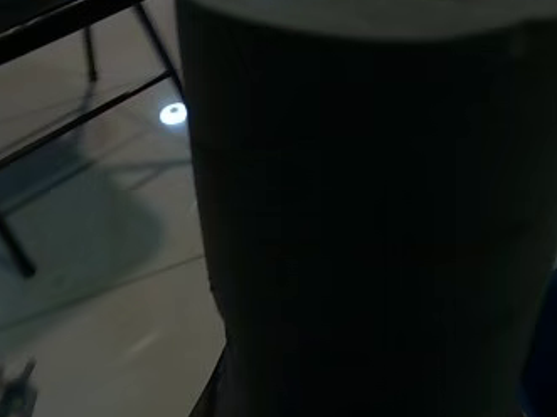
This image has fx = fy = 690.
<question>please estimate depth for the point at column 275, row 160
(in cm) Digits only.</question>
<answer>6.3</answer>
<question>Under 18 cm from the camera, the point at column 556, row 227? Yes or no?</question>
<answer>yes</answer>
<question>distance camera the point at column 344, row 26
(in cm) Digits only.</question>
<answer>5.6</answer>
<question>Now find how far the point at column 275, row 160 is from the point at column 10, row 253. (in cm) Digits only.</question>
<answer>109.8</answer>
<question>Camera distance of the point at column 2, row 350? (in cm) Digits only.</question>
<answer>100.3</answer>
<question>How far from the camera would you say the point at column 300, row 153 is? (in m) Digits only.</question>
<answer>0.061</answer>
